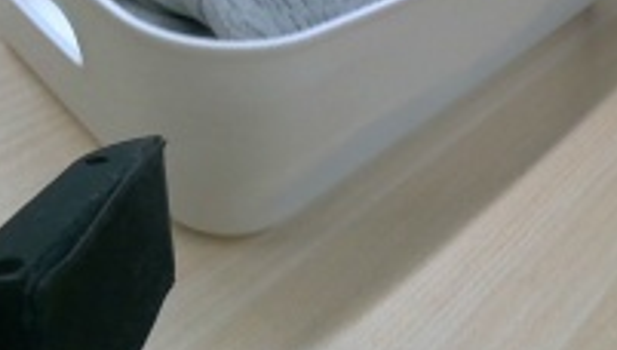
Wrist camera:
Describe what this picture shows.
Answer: A pale plastic container with something grey and fibrous inside sits on a light wood-grain surface, with a black gripper finger at the lower left.
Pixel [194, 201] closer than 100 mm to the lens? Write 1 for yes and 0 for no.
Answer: 0
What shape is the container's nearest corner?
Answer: Smoothly rounded
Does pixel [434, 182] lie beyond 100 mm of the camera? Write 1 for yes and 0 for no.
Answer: 1
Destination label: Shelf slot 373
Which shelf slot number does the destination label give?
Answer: The label gives shelf slot 373.
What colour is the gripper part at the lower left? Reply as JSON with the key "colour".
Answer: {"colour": "black"}
